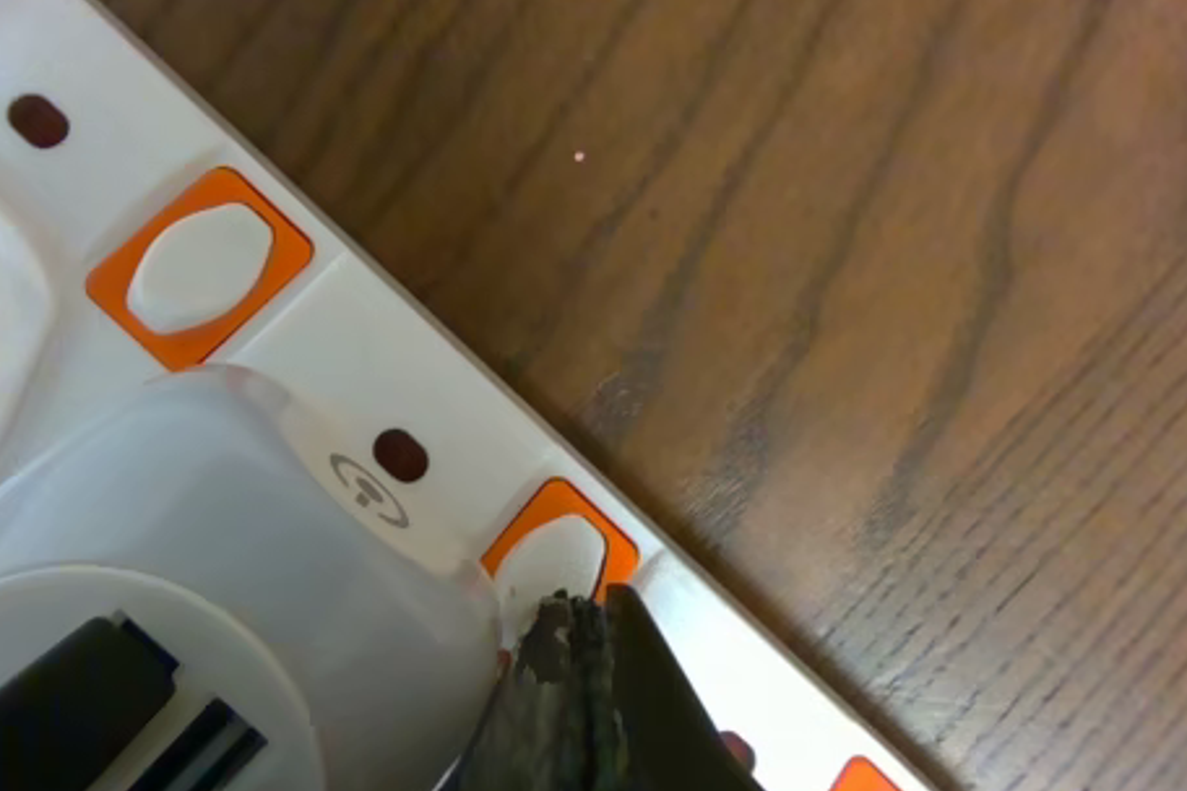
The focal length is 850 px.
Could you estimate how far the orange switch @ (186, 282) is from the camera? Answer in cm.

The depth is 9.6 cm.

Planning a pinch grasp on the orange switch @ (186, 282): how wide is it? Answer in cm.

My estimate is 2.2 cm.

